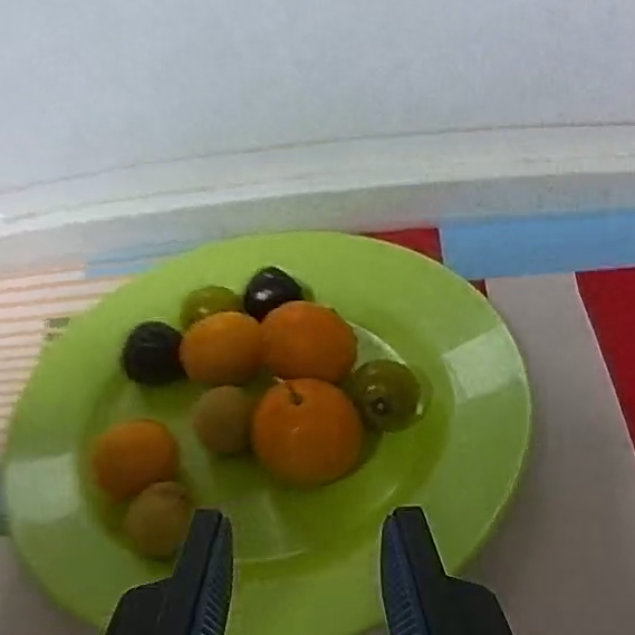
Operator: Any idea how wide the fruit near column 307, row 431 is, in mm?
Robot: approximately 41mm
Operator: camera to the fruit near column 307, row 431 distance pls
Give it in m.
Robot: approximately 0.241m
